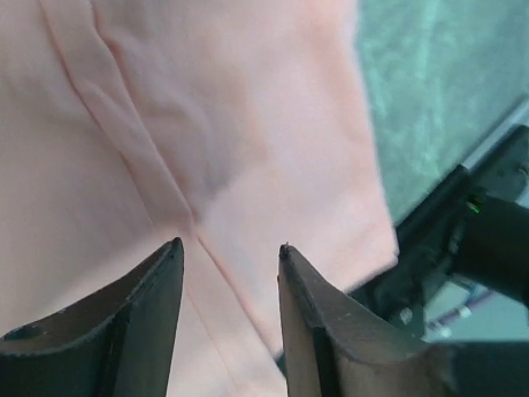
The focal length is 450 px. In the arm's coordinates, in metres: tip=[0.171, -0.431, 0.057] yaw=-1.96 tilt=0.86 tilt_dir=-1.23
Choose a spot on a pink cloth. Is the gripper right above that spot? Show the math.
Pink cloth: pixel (107, 88)
Spot straight below the gripper: (170, 219)
Offset right in the picture: about -0.021 m
Offset up in the picture: about 0.052 m
Picture right, in the arm's axes = (cos(yaw), sin(yaw)) = (cos(-1.96), sin(-1.96)) = (-0.379, -0.925)
Picture up, in the arm's axes = (-sin(yaw), cos(yaw)) = (0.925, -0.379)
Move = offset right * picture right + offset up * picture up = -0.021 * (-0.379, -0.925) + 0.052 * (0.925, -0.379) = (0.056, 0.000) m
Target = tip + move = (0.171, -0.431) + (0.056, 0.000) = (0.227, -0.431) m
Length of the move = sqrt(0.056^2 + 0.000^2) = 0.056 m
Lined up (within 0.02 m)? 0.056 >= 0.02, so no
